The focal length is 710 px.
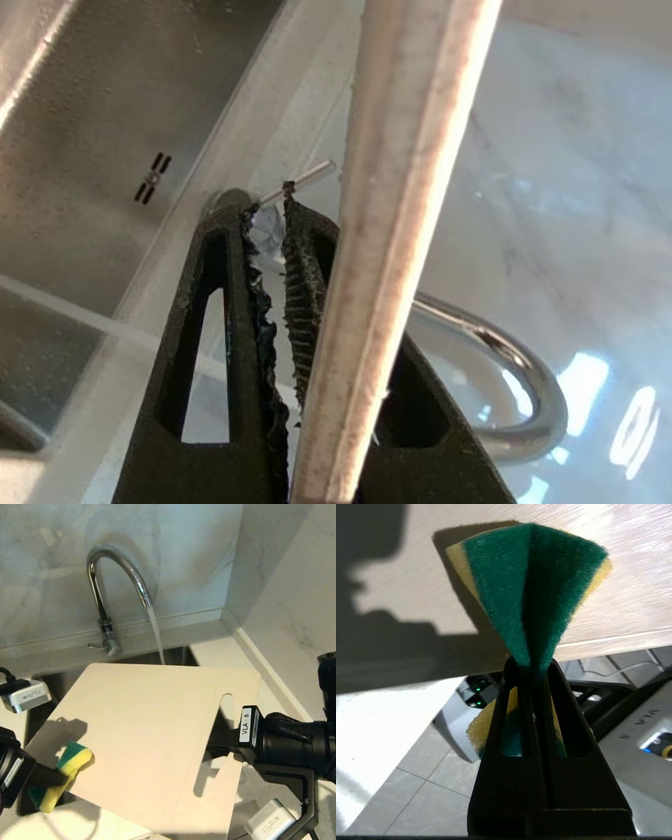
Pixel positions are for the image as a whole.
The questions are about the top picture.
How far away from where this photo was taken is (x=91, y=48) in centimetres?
63.0

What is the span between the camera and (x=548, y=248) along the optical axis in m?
0.70

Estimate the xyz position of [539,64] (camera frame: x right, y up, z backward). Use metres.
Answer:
(0.198, 0.190, -0.770)

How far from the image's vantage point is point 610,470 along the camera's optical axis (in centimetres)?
63.2

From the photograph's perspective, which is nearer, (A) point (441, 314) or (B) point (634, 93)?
(A) point (441, 314)

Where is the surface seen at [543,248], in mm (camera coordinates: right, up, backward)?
(184, 3, -703)

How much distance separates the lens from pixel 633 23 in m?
0.79

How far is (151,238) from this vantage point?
0.58 m

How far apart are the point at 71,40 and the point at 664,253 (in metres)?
0.57

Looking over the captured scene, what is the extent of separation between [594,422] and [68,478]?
17.44 inches

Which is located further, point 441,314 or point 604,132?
point 604,132

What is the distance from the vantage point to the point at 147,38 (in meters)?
0.63

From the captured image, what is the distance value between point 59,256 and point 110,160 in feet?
0.31

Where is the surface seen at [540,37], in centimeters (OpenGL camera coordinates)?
(20.2, 21.9, -78.0)

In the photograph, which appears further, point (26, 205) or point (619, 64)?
point (619, 64)

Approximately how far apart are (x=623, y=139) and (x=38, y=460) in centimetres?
60.8

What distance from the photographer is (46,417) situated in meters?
0.53

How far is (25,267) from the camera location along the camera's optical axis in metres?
0.57

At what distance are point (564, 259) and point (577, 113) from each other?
154 millimetres

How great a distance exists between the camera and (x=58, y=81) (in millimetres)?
620

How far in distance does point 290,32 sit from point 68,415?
391 millimetres
